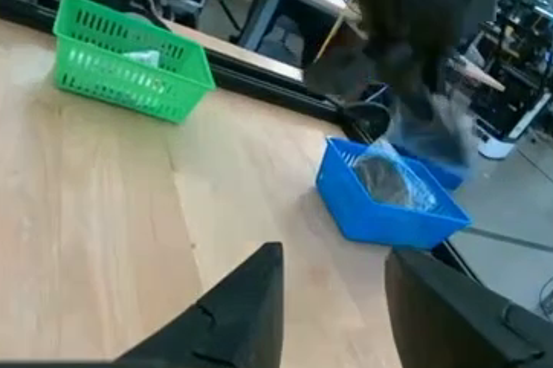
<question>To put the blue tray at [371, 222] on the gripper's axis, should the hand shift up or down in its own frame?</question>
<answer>down</answer>
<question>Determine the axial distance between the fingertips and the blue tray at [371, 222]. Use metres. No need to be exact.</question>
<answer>0.33</answer>
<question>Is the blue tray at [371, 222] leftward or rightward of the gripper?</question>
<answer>right</answer>
